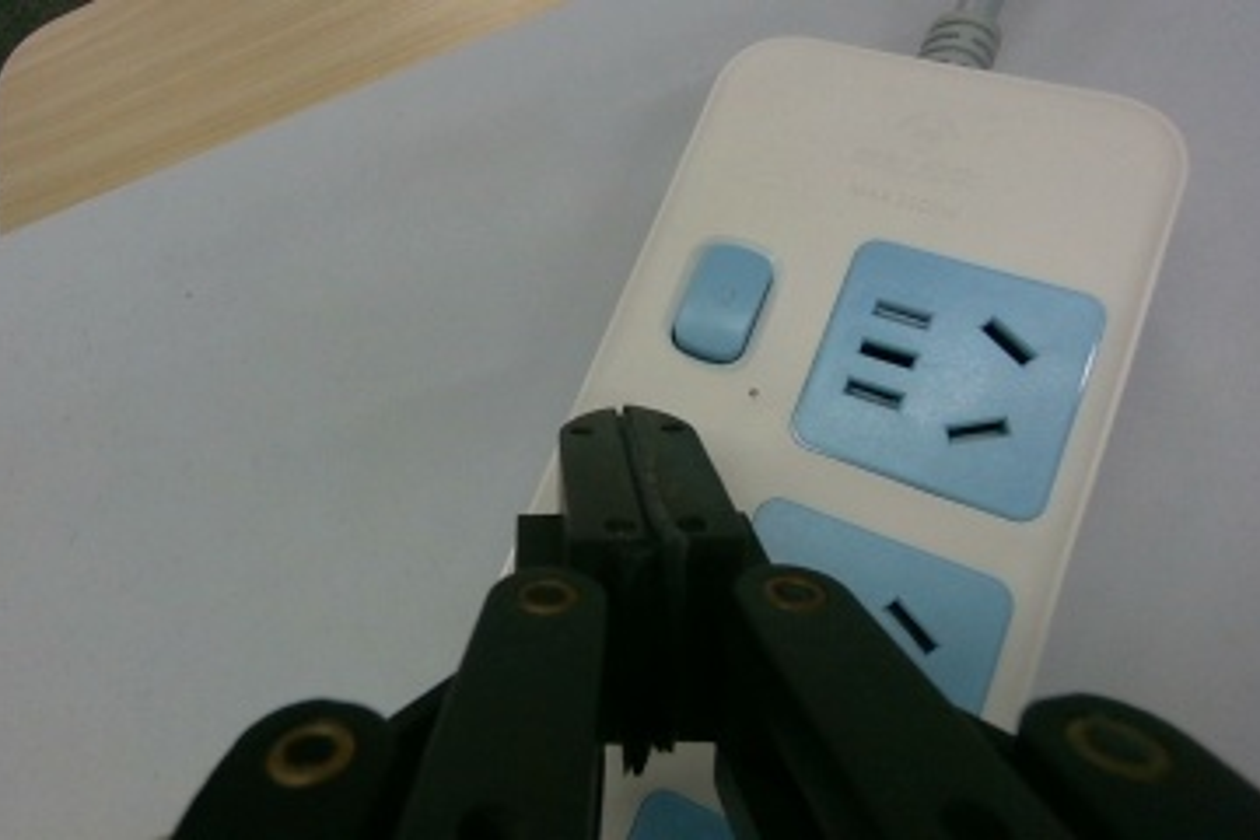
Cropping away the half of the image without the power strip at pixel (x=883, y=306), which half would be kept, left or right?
right

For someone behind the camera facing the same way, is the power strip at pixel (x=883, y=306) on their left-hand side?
no

